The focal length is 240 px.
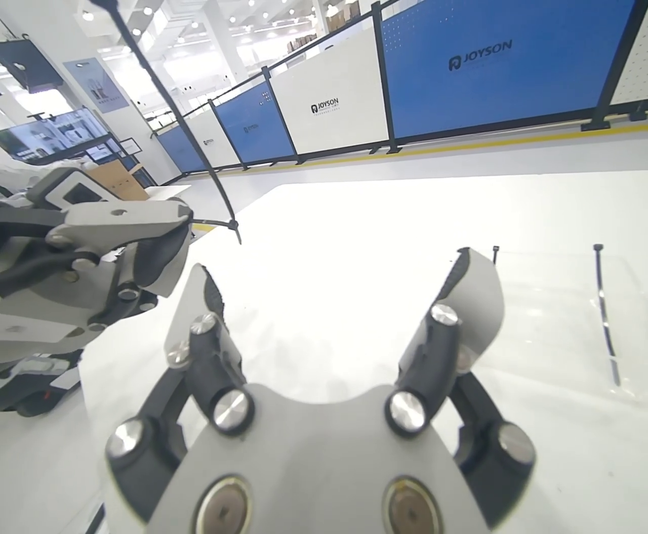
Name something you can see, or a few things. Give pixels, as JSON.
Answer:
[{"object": "clear sheet", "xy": [551, 323]}, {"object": "black zip tie", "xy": [177, 113]}, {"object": "spare zip tie", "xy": [603, 309]}]

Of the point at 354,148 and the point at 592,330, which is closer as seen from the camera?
the point at 592,330

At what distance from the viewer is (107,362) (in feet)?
1.042

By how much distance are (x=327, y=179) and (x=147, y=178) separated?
12.505 ft

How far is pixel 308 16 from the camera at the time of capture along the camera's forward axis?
404.6 cm

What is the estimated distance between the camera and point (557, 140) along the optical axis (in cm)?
155.7

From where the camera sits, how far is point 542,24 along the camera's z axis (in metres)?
1.387

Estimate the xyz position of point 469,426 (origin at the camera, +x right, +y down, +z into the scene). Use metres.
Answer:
(0.044, 0.054, 0.072)

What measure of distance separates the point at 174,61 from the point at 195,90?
0.516 m

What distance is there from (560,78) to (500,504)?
2412 mm

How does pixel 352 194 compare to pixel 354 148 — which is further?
pixel 354 148

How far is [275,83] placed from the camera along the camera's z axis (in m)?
2.560

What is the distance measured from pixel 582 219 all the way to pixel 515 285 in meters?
0.127

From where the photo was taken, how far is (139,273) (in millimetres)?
118

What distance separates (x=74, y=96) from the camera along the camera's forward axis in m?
3.472

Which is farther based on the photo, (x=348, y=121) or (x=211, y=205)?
(x=211, y=205)

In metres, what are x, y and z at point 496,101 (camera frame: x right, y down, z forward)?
(1.277, -1.186, 1.745)

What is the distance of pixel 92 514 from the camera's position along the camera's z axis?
0.799 metres
